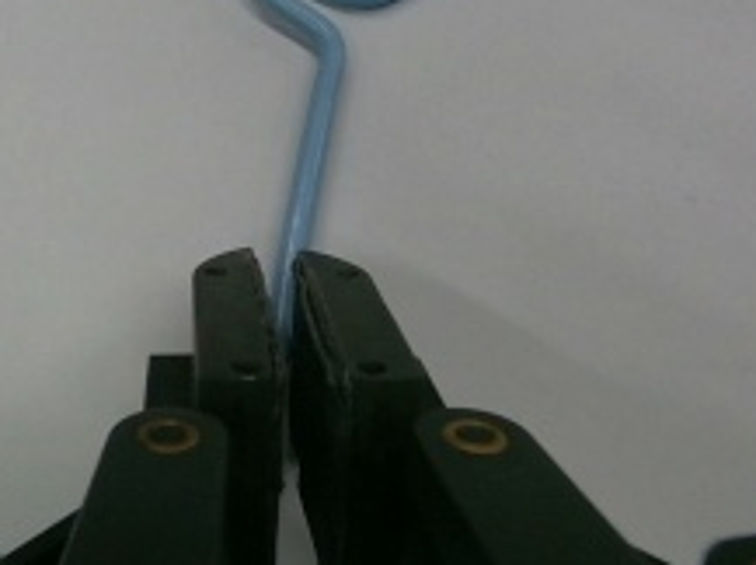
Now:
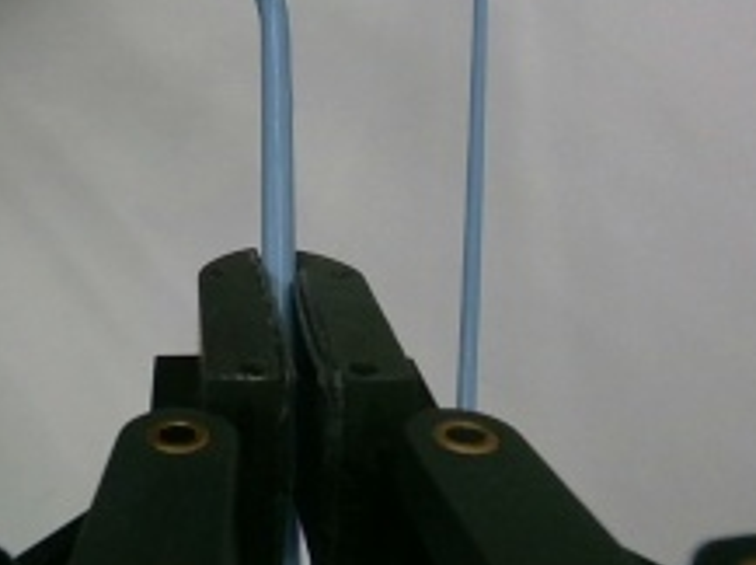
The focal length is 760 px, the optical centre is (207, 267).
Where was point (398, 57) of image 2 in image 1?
out of view
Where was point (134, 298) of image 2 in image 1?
out of view
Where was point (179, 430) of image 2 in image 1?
on the gripper
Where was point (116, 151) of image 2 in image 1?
out of view
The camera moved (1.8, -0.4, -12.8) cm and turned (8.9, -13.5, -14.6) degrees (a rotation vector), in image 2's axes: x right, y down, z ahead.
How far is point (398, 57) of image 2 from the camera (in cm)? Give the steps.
Same point in image 1: out of view, so can't triangulate
Estimated depth ≈ 29.4 cm
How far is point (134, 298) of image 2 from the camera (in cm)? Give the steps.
Same point in image 1: out of view, so can't triangulate
Estimated depth ≈ 25.6 cm
